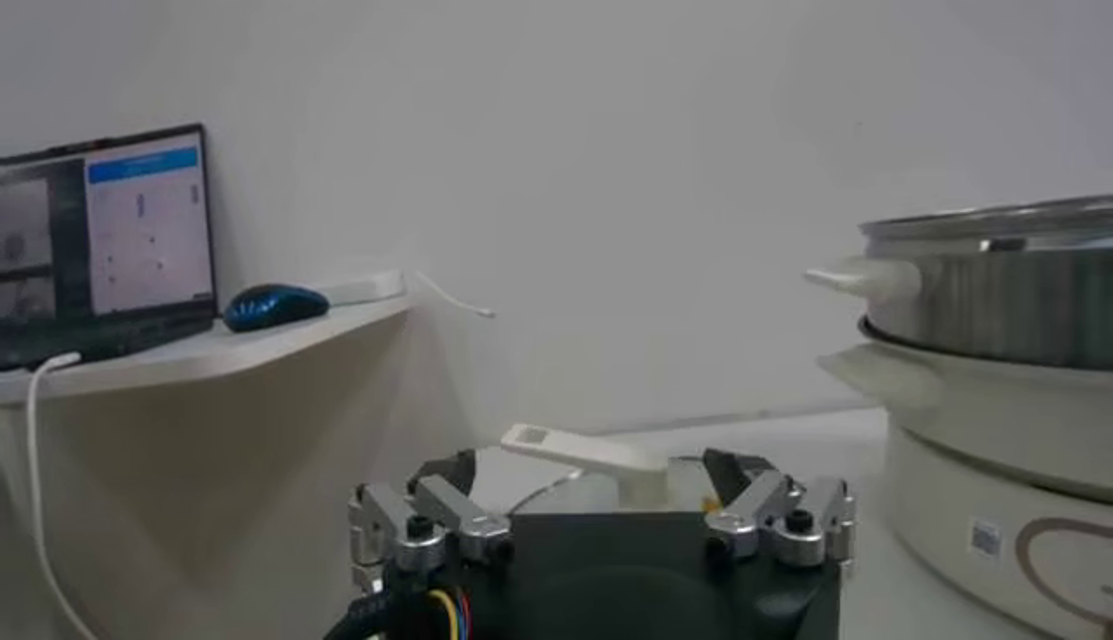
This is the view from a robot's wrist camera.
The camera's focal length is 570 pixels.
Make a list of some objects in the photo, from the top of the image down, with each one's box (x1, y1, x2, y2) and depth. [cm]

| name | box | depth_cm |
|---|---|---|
| black laptop | [0, 125, 217, 369] | 70.2 |
| white electric steamer pot | [805, 197, 1113, 640] | 28.3 |
| white power adapter | [311, 270, 407, 306] | 63.7 |
| blue computer mouse | [223, 283, 330, 332] | 49.6 |

